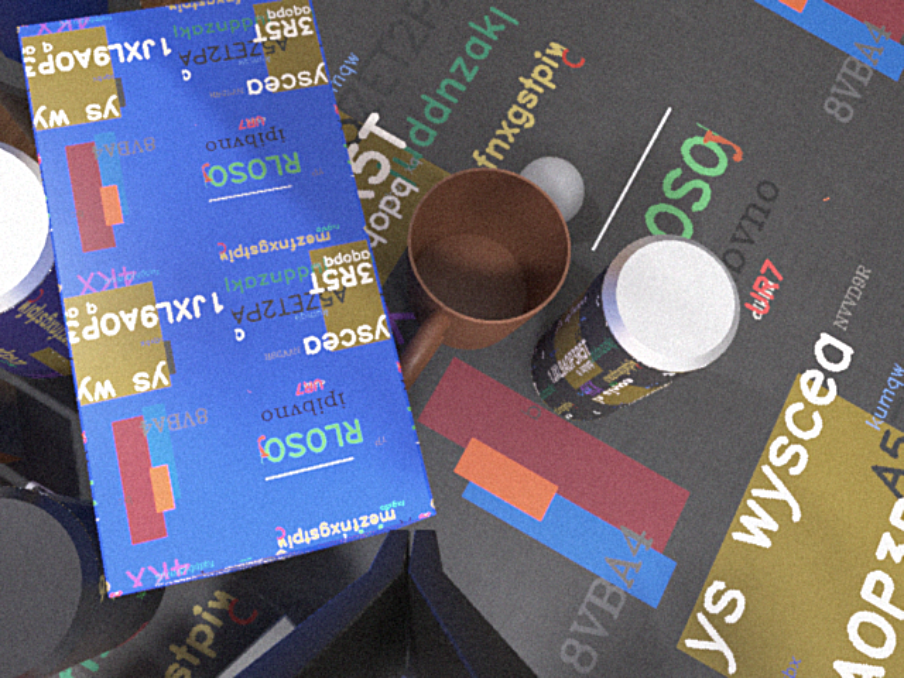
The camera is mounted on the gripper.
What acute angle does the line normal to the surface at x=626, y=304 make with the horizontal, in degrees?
90
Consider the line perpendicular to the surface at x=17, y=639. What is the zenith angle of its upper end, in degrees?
0
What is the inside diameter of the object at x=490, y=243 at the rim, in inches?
2.8
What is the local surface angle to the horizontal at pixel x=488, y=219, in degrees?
85
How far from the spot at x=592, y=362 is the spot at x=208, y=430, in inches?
7.0
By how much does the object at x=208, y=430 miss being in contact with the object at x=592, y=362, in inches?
3.4
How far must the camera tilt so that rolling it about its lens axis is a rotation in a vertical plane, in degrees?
75
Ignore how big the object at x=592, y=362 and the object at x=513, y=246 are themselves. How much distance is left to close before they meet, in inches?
0.3
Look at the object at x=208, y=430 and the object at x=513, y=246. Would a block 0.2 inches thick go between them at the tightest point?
Yes
